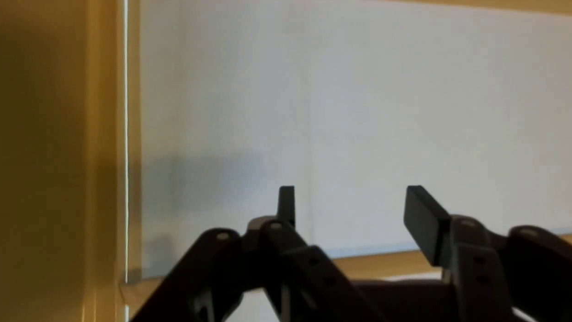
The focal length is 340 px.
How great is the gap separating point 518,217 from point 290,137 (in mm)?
228

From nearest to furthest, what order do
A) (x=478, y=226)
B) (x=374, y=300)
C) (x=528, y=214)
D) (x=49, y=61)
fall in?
(x=374, y=300) < (x=478, y=226) < (x=49, y=61) < (x=528, y=214)

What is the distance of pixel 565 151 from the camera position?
1.082 feet

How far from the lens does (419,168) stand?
28.9cm

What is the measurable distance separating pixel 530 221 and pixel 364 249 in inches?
6.75

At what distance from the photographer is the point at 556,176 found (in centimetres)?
32.3

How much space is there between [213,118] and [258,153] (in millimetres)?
42

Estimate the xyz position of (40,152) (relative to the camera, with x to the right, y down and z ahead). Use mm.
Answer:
(-153, -5, 213)

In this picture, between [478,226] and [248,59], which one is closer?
[478,226]

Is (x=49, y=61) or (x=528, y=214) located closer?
(x=49, y=61)

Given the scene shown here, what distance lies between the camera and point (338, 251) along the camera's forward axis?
0.267m

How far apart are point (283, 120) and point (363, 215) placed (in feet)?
0.330

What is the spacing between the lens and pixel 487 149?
0.307 m

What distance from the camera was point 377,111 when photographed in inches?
11.10

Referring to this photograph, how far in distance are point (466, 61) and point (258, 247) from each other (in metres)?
0.285

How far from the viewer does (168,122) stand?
0.789 ft

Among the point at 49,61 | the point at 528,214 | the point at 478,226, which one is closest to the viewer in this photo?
the point at 478,226

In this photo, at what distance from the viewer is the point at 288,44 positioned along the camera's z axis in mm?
265

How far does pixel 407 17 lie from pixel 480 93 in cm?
9.8

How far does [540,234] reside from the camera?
11.3 centimetres

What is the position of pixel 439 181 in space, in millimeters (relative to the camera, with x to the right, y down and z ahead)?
(134, 17, 293)

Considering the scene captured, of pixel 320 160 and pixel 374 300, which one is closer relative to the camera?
pixel 374 300

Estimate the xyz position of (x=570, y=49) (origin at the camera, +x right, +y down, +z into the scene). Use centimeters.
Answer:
(29.1, -11.4, 34.2)
